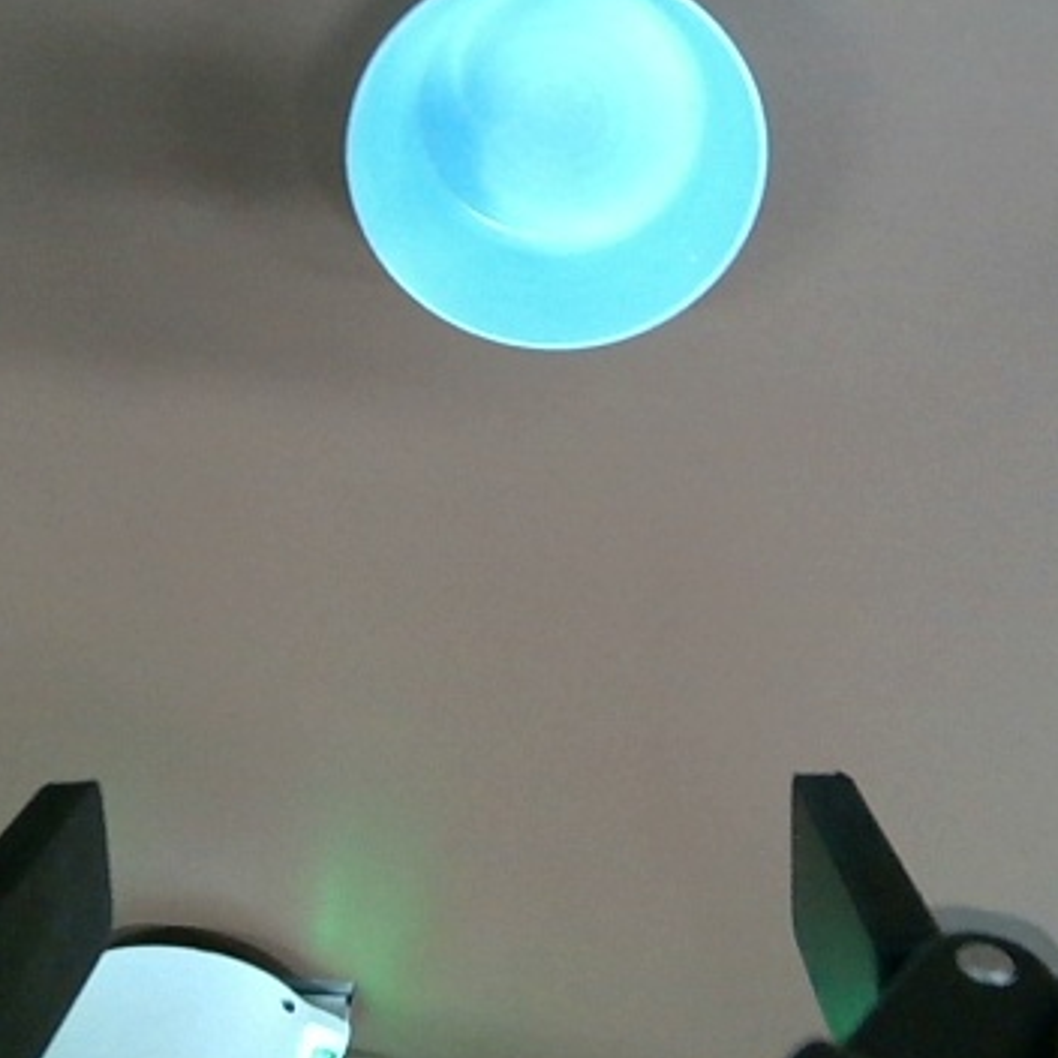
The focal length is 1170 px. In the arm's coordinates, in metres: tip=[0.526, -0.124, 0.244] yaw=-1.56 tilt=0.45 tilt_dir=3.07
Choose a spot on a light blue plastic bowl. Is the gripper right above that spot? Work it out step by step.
Light blue plastic bowl: pixel (557, 130)
Spot straight below the gripper: (513, 147)
Gap right in the image: about 0.014 m
Gap up in the image: about 0.006 m
Image right, in the arm's axes = (cos(yaw), sin(yaw)) = (cos(-1.56), sin(-1.56)) = (0.011, -1.000)
Image up, in the arm's axes = (-sin(yaw), cos(yaw)) = (1.000, 0.011)
Move = gap right * image right + gap up * image up = 0.014 * (0.011, -1.000) + 0.006 * (1.000, 0.011) = (0.006, -0.014) m
Target = tip + move = (0.526, -0.124) + (0.006, -0.014) = (0.532, -0.138) m
Distance to move = sqrt(0.006^2 + (-0.014)^2) = 0.015 m
Lined up (within 0.02 m)? 0.015 < 0.02, so yes
